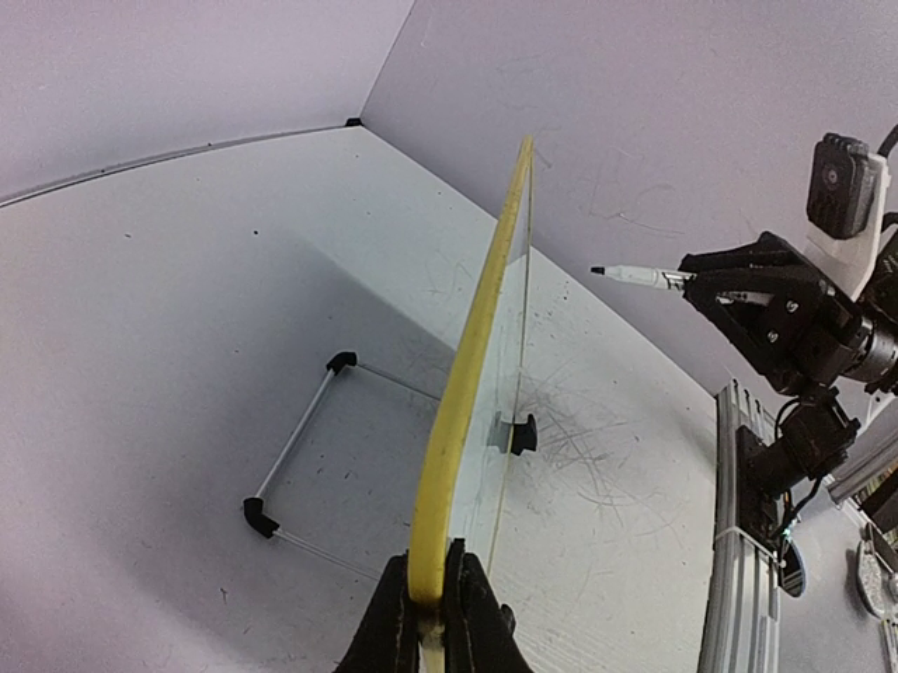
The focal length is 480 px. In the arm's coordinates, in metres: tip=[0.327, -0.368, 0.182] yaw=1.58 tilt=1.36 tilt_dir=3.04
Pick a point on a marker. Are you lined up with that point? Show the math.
Marker: at (662, 279)
Spot straight below the gripper: (290, 671)
Gap right in the picture ~ 0.114 m
Gap up in the picture ~ 0.150 m
Picture right, in the arm's axes = (cos(yaw), sin(yaw)) = (cos(1.58), sin(1.58)) = (-0.009, 1.000)
Picture up, in the arm's axes = (-sin(yaw), cos(yaw)) = (-1.000, -0.009)
Move = gap right * picture right + gap up * picture up = 0.114 * (-0.009, 1.000) + 0.150 * (-1.000, -0.009) = (-0.151, 0.113) m
New position = tip + move = (0.327, -0.368) + (-0.151, 0.113) = (0.176, -0.255) m
Length of the move = sqrt((-0.151)**2 + 0.113**2) = 0.189 m
Lined up (within 0.02 m)? 0.189 >= 0.02, so no
